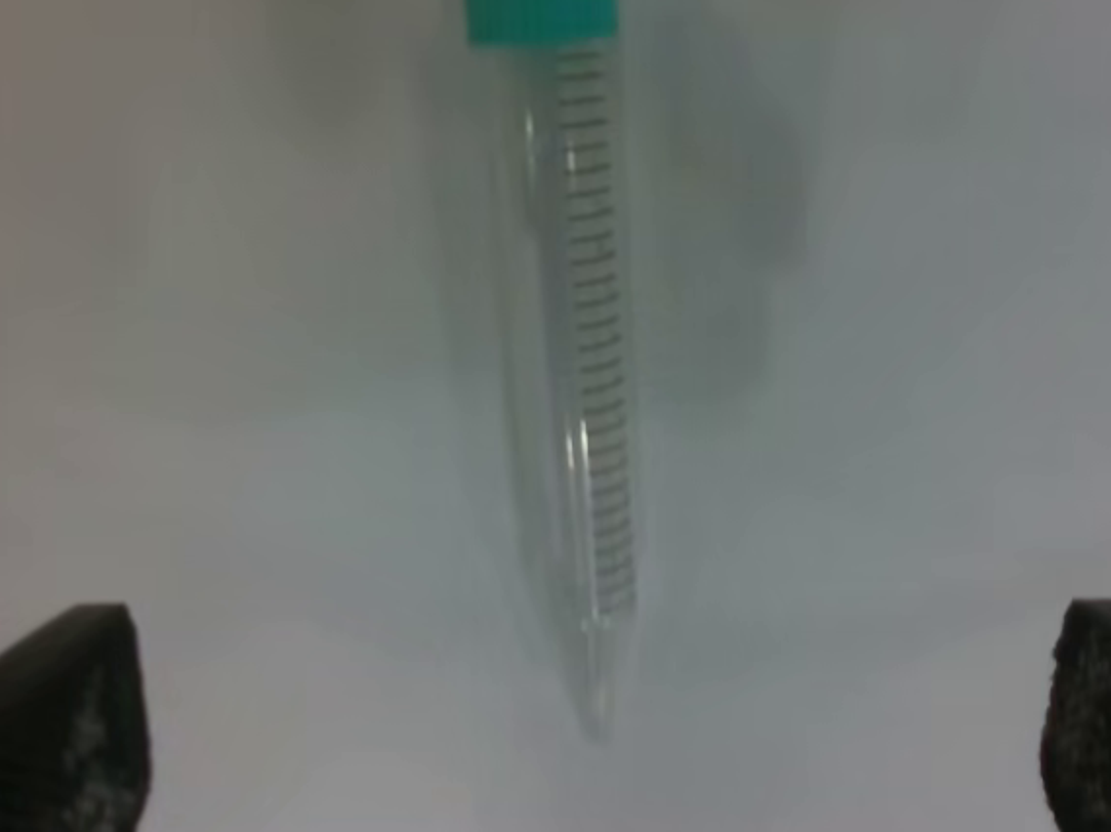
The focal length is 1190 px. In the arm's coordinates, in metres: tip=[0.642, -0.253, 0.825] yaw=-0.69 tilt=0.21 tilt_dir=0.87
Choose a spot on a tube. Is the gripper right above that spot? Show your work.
Tube: at (567, 362)
Where the gripper would land: (559, 473)
Error right in the picture ≈ 0.001 m
Error up in the picture ≈ 0.019 m
Picture right, in the arm's axes = (cos(yaw), sin(yaw)) = (cos(-0.69), sin(-0.69)) = (0.771, -0.637)
Picture up, in the arm's axes = (-sin(yaw), cos(yaw)) = (0.637, 0.771)
Move = error right · picture right + error up · picture up = 0.001 · (0.771, -0.637) + 0.019 · (0.637, 0.771) = (0.013, 0.014) m
Goal = tip + move = (0.642, -0.253) + (0.013, 0.014) = (0.655, -0.239) m
Length of the move = √(0.013² + 0.014²) = 0.019 m
Lined up (within 0.02 m)? 0.019 < 0.02, so yes
